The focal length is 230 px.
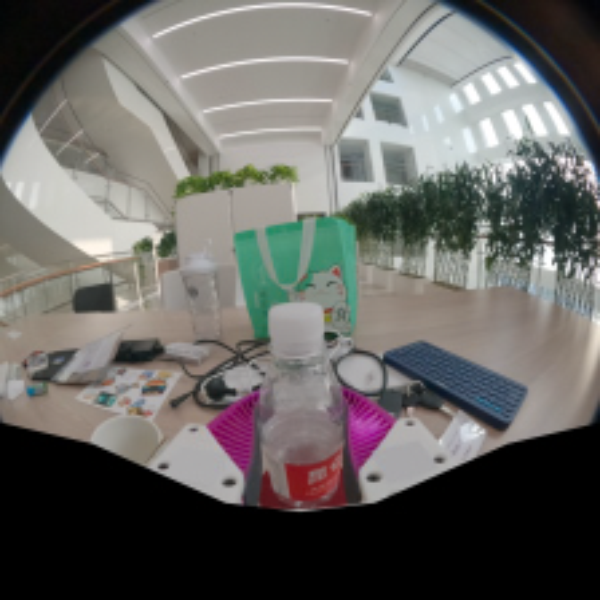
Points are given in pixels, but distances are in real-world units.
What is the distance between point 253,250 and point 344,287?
18.0 centimetres

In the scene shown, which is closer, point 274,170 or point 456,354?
point 456,354

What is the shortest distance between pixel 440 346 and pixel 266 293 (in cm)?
31.2

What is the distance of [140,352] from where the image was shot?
313 millimetres

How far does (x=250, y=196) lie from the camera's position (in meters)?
2.65

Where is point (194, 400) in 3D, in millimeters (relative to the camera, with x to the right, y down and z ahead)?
(-118, 112, 220)

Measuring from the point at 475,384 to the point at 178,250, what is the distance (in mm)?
3170

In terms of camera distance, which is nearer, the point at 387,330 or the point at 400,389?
the point at 400,389

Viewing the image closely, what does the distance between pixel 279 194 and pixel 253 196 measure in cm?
33.2

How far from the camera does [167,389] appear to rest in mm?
237

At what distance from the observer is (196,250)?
272.6 centimetres

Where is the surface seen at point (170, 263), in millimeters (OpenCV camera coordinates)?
(-1806, -479, 2834)

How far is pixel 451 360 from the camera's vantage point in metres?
0.24

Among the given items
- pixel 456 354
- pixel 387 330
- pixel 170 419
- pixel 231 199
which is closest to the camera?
pixel 170 419

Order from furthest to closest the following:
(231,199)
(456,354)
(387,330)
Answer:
(231,199) → (387,330) → (456,354)

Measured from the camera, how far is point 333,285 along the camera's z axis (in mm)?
385

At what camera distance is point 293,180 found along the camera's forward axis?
2701mm

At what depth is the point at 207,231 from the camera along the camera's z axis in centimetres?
268.8

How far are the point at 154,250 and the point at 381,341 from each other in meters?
3.42

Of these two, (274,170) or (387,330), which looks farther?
(274,170)

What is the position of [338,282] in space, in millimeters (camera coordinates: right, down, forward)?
(61, -26, 381)

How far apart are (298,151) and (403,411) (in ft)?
21.45

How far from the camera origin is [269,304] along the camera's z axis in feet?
1.41
